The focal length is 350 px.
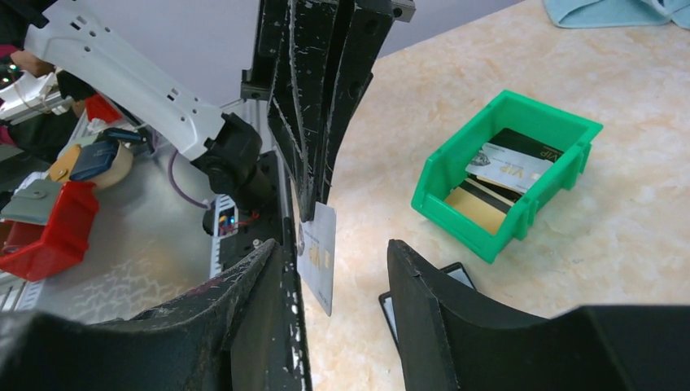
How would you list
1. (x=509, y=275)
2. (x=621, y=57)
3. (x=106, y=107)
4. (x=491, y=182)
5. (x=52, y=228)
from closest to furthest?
(x=509, y=275) < (x=491, y=182) < (x=621, y=57) < (x=52, y=228) < (x=106, y=107)

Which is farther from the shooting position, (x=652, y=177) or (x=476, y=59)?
(x=476, y=59)

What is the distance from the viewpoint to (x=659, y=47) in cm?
49.8

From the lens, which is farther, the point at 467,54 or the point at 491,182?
the point at 467,54

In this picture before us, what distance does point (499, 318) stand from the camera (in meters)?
0.068

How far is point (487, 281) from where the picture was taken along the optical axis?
0.385 metres

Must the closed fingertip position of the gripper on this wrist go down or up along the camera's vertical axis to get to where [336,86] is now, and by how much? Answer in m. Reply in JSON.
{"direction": "up", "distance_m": 0.080}

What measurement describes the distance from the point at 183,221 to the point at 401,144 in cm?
38.5

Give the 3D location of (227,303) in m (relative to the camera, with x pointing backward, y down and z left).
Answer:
(-0.082, 0.025, 0.028)

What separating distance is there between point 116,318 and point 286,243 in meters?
0.276

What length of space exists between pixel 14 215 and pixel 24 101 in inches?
29.36

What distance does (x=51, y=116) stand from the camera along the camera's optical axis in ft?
4.112

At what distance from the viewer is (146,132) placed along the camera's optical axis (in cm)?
77.0

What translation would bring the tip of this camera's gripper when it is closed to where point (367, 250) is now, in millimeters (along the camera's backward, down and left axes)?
(-308, 47, -33)

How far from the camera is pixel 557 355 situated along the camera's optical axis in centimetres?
4.1

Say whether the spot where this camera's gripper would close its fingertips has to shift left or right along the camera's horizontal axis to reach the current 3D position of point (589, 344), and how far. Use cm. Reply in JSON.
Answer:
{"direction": "right", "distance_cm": 2.9}

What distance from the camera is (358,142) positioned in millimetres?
577

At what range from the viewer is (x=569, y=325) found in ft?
0.127

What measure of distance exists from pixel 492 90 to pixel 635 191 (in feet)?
0.811

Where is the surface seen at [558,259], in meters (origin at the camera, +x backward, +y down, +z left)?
(-0.375, 0.066, -0.229)

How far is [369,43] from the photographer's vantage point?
0.177m

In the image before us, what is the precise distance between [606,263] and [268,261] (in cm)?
38.0

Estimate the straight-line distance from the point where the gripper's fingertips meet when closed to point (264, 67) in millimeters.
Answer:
135

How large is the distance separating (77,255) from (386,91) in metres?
0.616

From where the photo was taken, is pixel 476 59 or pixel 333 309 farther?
pixel 476 59

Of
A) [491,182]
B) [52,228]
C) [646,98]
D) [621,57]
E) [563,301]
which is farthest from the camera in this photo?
[52,228]

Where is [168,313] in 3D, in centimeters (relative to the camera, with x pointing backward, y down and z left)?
(-7.4, 2.4, 3.7)
